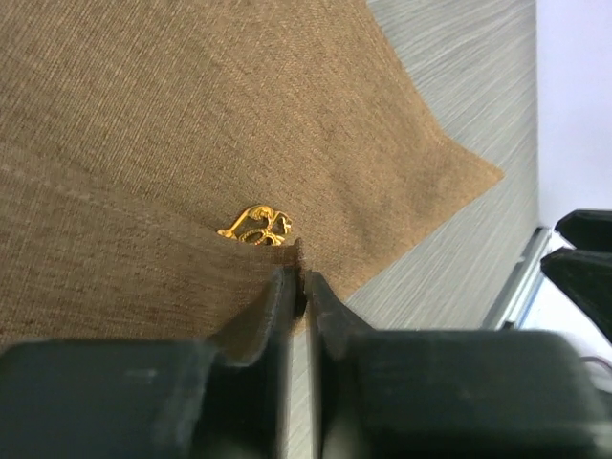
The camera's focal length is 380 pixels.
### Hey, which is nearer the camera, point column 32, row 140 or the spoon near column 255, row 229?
point column 32, row 140

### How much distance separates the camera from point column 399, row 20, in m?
0.230 meters

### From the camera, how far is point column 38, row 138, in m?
0.106 meters

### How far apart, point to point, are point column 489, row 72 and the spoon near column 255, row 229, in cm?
30.0 centimeters

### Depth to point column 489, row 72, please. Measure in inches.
13.5 inches

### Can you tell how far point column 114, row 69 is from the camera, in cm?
11.8 centimeters

